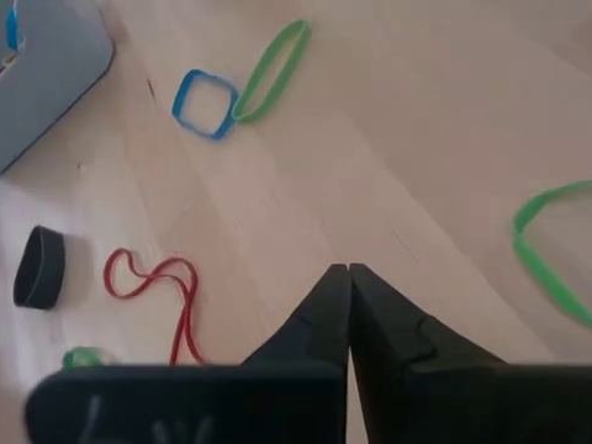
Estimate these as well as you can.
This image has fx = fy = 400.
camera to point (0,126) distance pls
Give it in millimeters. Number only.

351

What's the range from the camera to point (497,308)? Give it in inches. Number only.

6.3

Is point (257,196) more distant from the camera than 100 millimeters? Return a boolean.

true

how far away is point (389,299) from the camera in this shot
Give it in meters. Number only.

0.083

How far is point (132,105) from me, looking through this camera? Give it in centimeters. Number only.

32.8

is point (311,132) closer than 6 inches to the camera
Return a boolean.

false

